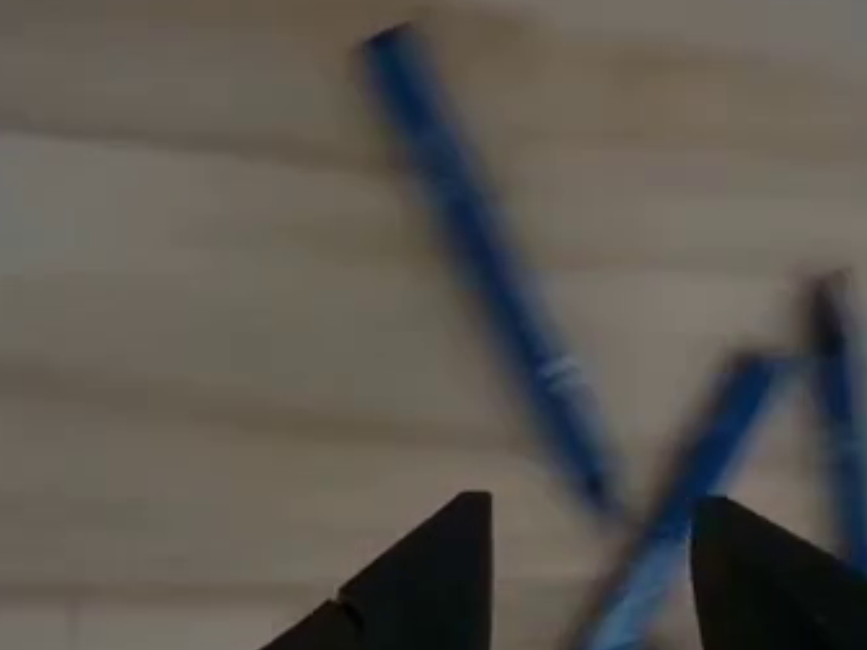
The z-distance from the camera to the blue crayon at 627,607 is fifteen centimetres.
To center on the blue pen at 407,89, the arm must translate left.
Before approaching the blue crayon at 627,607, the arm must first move one centimetre right and three centimetres down.
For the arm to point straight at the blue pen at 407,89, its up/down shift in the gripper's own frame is five centimetres up.
